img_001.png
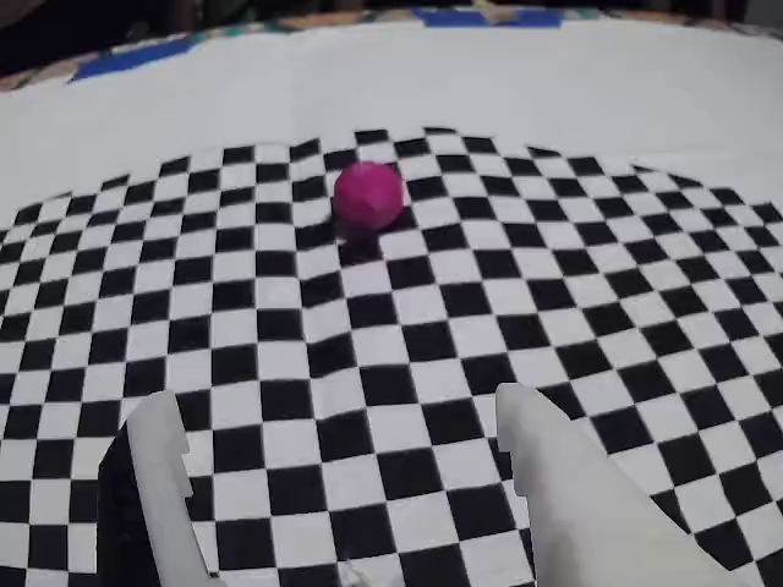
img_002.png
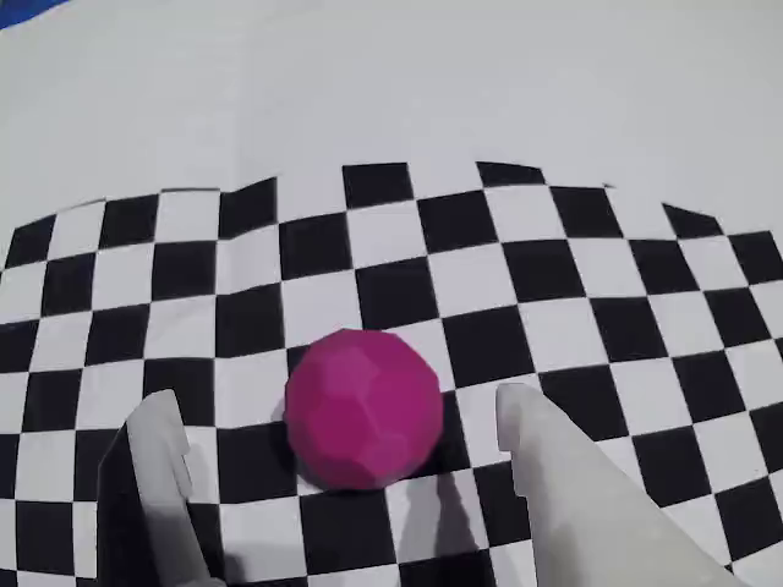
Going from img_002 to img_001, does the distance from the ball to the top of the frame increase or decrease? decrease
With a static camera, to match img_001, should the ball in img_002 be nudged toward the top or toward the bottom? toward the top
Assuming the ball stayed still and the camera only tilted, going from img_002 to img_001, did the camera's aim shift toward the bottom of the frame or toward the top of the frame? toward the bottom of the frame
